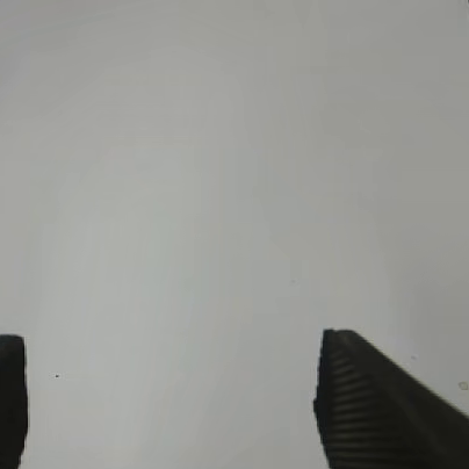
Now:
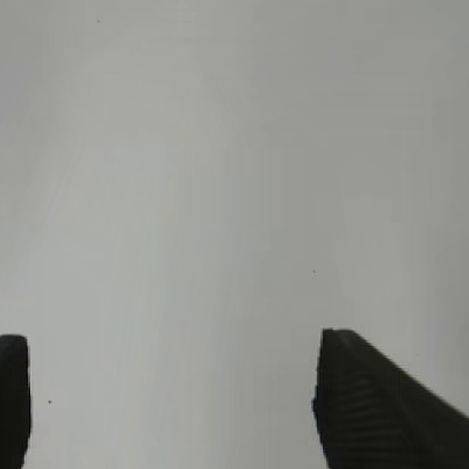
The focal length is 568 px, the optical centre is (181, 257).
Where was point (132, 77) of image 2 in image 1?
[141, 141]
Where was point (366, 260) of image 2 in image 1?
[336, 274]
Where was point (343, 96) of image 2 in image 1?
[309, 161]
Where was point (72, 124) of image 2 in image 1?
[90, 170]
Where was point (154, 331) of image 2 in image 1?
[156, 322]
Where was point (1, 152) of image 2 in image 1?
[30, 187]
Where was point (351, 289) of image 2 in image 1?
[325, 295]
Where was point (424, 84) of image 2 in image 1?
[372, 155]
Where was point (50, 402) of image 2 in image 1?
[58, 377]
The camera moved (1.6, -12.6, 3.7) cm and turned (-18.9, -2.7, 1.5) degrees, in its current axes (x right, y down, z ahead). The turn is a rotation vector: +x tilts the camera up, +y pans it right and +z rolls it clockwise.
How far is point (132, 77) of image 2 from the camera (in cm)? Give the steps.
In image 1: (141, 141)
Lens distortion: small
Corrected for the turn = (141, 141) rotated by (18.9, 2.7, -1.5) degrees = (158, -75)
Parallax in y = -75 - 77 = -152 px
Pixels from centre = -75 - 257 = -332 px
Depth = (focal length * move down - pixels from centre * move ahead) / parallax = (568 * (-12.6) - (-332) * 3.7) / (-152) = (-7156.8 - (-1228.4)) / (-152) = -5928.4 / (-152) = 39.0 cm
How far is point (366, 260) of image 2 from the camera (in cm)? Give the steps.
In image 1: (336, 274)
Lens distortion: small
Corrected for the turn = (336, 274) rotated by (18.9, 2.7, -1.5) degrees = (371, 75)
Parallax in y = 75 - 260 = -185 px
Pixels from centre = 75 - 257 = -182 px
Depth = (focal length * move down - pixels from centre * move ahead) / parallax = (568 * (-12.6) - (-182) * 3.7) / (-185) = (-7156.8 - (-673.4)) / (-185) = -6483.4 / (-185) = 35.0 cm
